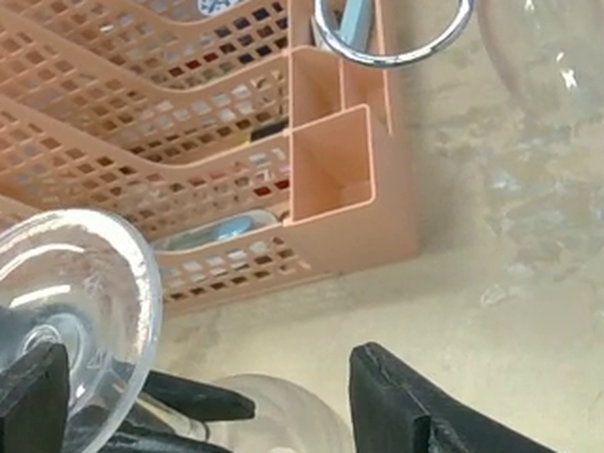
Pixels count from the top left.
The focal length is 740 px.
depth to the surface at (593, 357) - 483 mm
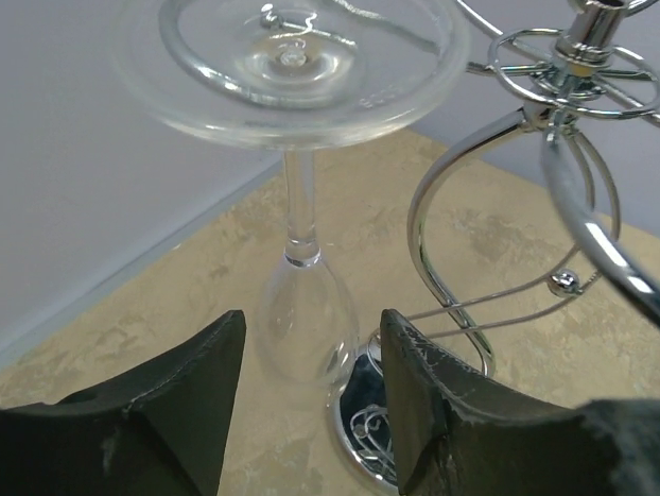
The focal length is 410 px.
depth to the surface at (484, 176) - 612 mm
